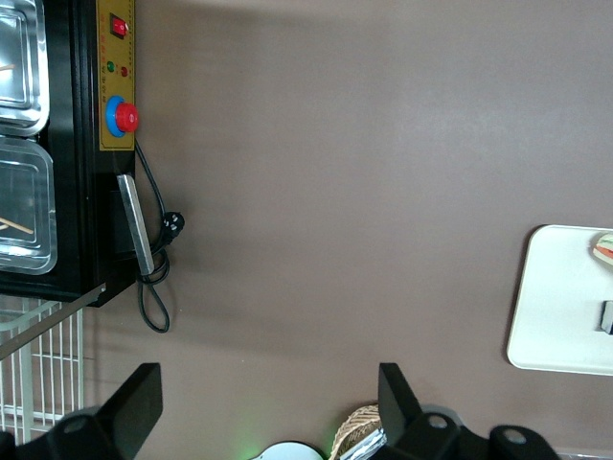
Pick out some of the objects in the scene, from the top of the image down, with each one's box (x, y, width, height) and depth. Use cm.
black machine with yellow panel: [0, 0, 138, 305], 46.9 cm
clear plastic tray: [0, 138, 57, 137], 49.0 cm
white tray: [508, 225, 105, 151], 60.3 cm
white wire basket: [0, 296, 84, 149], 69.9 cm
wicker basket: [329, 404, 52, 56], 63.3 cm

